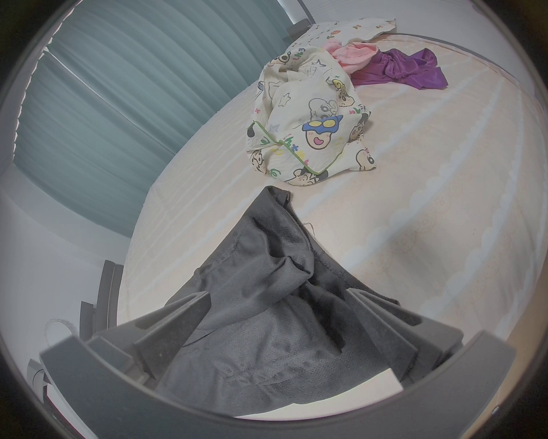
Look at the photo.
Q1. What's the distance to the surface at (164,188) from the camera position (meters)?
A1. 0.663

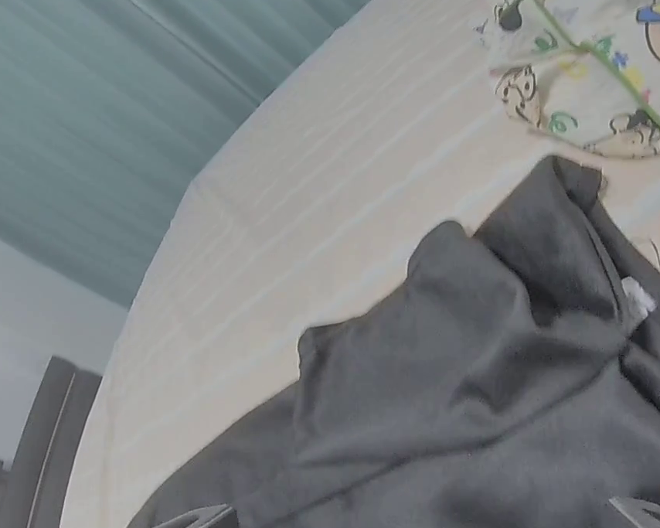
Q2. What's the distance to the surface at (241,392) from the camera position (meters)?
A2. 0.340

